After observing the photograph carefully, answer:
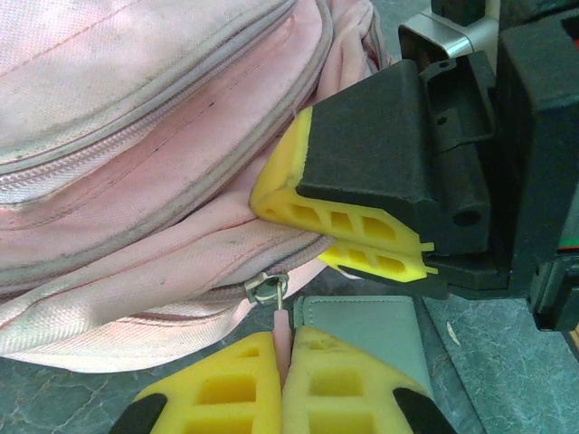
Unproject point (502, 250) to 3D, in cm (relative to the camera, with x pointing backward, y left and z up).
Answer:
(-9.0, -5.5, -0.8)

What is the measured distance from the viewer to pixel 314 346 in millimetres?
81

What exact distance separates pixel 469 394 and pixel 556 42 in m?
0.214

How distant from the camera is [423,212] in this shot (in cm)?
8.1

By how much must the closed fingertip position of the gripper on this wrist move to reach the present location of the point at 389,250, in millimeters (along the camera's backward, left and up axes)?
(-8, -29, 26)

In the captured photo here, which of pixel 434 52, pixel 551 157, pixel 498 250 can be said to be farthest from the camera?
pixel 434 52

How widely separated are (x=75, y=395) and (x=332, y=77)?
17.7 cm

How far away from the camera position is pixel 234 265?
0.367 ft

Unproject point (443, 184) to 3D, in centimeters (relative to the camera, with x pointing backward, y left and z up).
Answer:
(-8.4, -3.8, 0.8)

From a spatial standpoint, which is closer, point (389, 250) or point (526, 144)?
point (526, 144)

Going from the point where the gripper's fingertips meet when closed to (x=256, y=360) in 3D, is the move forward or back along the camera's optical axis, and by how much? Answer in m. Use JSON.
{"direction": "back", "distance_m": 0.019}

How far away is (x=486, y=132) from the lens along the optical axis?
89 millimetres

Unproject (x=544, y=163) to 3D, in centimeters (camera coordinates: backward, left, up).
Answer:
(-6.1, -4.5, 0.9)

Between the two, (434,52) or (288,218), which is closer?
(288,218)

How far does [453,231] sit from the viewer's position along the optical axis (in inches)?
3.33

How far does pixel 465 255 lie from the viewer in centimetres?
9.5

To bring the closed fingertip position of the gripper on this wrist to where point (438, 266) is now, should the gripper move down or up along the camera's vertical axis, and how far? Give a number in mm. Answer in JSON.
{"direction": "up", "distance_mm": 21}

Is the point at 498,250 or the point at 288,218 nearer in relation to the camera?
the point at 498,250

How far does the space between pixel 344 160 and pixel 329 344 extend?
0.047 meters

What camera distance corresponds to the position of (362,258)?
0.387 ft

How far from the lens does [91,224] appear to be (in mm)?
116

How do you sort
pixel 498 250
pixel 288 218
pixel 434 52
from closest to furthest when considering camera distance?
1. pixel 498 250
2. pixel 288 218
3. pixel 434 52

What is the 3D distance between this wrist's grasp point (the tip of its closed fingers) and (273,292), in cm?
2.4

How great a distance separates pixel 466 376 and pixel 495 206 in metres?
0.168

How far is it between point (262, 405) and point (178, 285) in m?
0.058

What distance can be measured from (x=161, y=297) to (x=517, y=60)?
104 mm

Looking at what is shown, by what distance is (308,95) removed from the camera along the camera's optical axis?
0.157 metres
